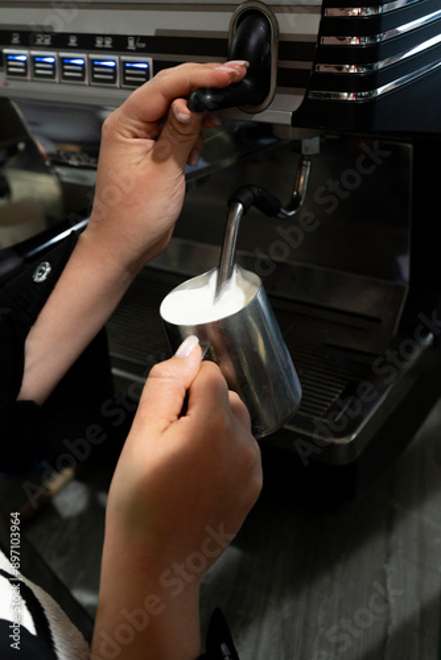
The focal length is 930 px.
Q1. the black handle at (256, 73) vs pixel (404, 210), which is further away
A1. pixel (404, 210)

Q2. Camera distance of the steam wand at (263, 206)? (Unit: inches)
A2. 33.3

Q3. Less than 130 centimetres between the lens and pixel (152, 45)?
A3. yes

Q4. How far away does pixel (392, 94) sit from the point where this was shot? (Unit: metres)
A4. 0.811

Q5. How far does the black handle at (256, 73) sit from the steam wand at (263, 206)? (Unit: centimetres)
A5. 12.0

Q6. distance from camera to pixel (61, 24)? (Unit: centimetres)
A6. 98.4

